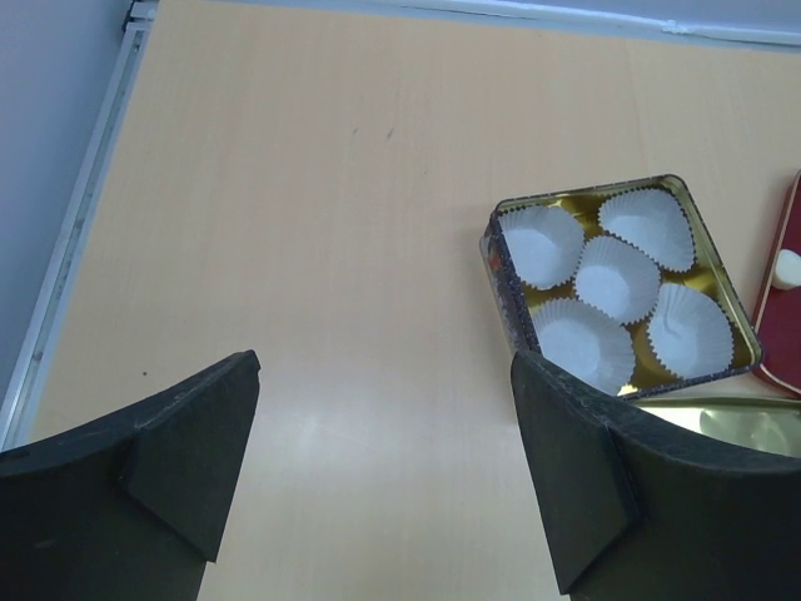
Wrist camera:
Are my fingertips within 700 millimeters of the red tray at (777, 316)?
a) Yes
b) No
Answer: a) Yes
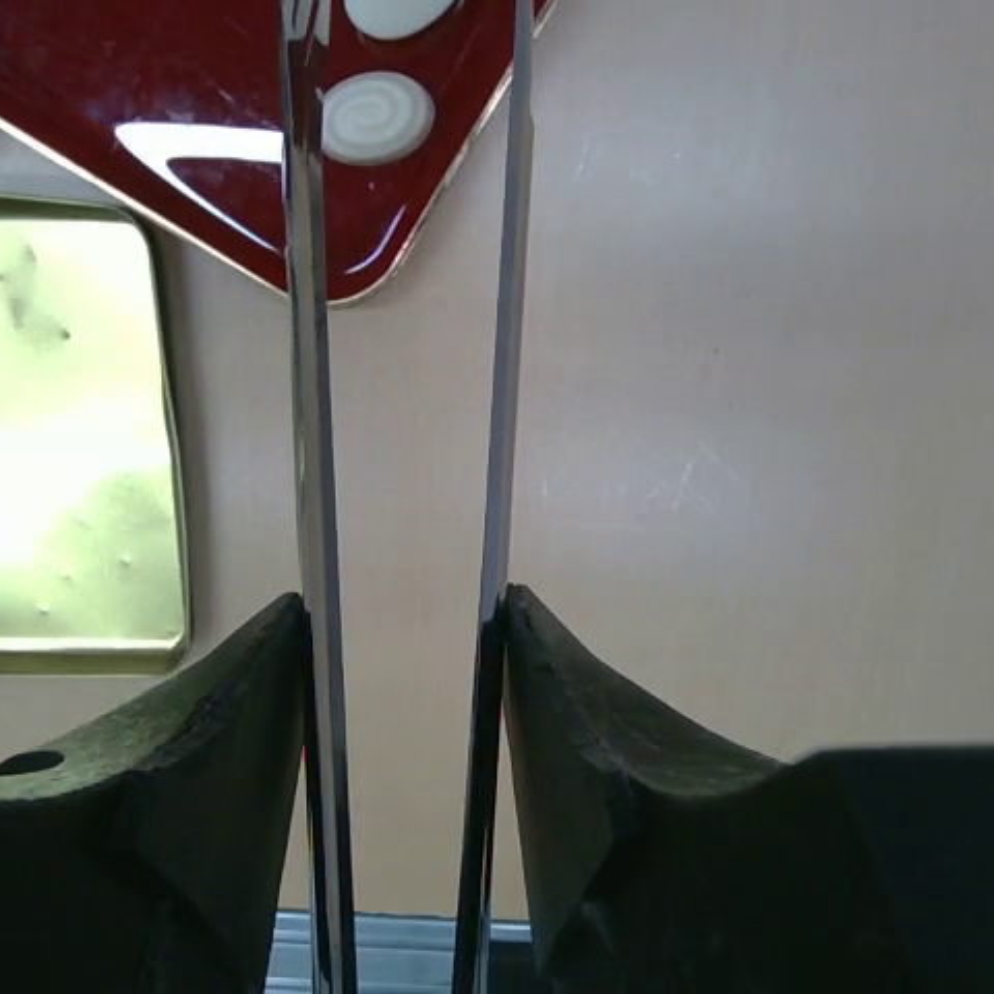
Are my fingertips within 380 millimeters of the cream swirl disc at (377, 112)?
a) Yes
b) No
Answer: a) Yes
